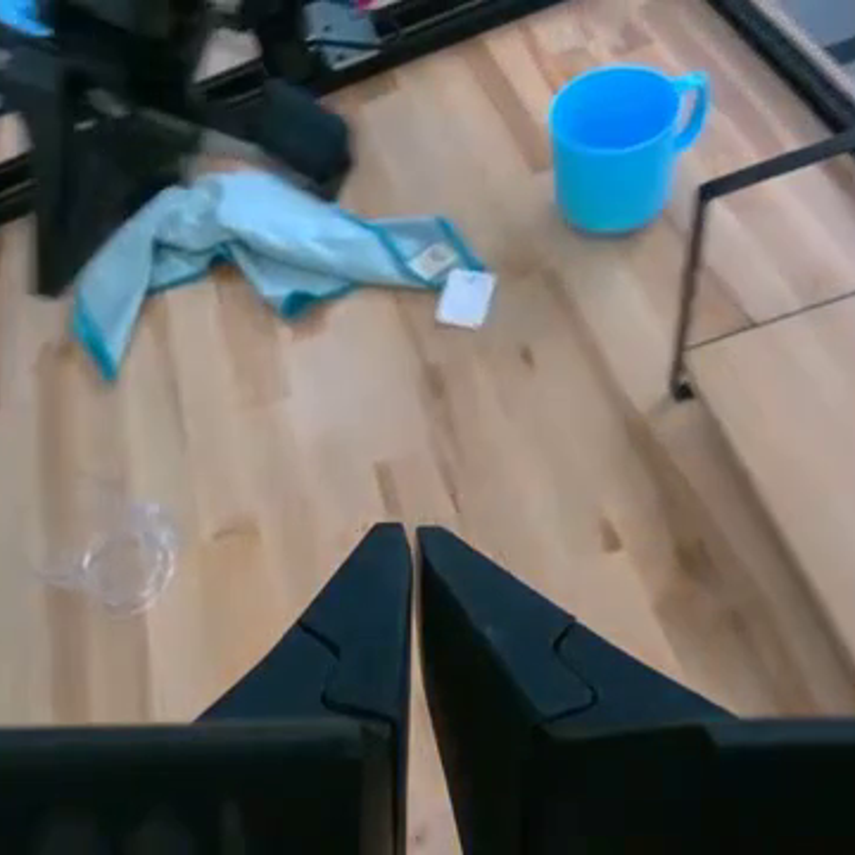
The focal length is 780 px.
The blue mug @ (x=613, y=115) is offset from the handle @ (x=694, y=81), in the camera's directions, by 4.7 cm to the left, 1.2 cm down and 2.8 cm forward.
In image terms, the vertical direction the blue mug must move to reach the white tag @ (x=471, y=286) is down.
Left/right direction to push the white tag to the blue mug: right.
